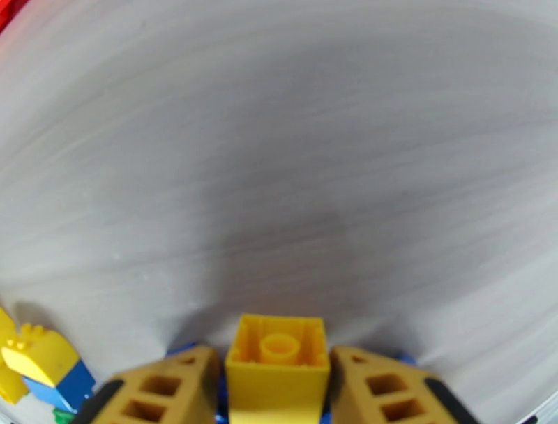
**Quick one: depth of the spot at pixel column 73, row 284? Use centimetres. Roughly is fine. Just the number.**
11

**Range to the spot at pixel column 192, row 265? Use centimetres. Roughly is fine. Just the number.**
10

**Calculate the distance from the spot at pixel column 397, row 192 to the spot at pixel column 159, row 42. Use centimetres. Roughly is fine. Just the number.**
10

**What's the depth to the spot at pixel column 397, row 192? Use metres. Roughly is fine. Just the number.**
0.09

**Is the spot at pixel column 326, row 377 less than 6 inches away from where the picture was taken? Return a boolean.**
true

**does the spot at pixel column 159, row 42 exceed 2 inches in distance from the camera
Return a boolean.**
true

